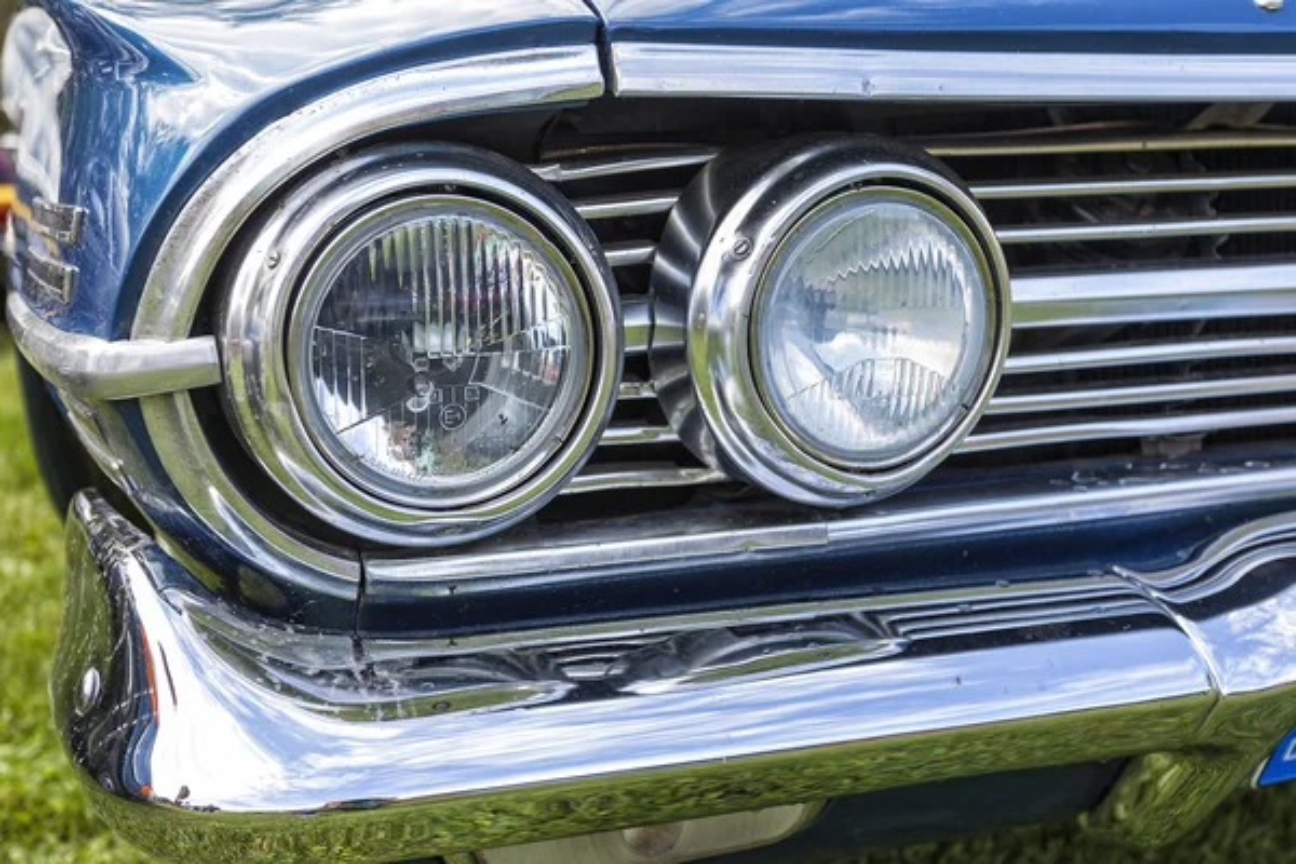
(1) Not the length, the width: how wide is the headlight chrome housing at pixel [420, 344]? [metres] A rough figure will do. Number only.
Solution: 0.18
(2) I'd like to know the width of the chrome headlight ring at pixel [284, 348]. [metres] A rough figure will do. Number only.
Solution: 0.18
(3) Across, is the round headlight lens at pixel [441, 351] bigger than 0.3 m?
Solution: no
(4) Depth estimate for the round headlight lens at pixel [441, 351], please. [metres] A rough figure will do. Number only.
Solution: 1.00
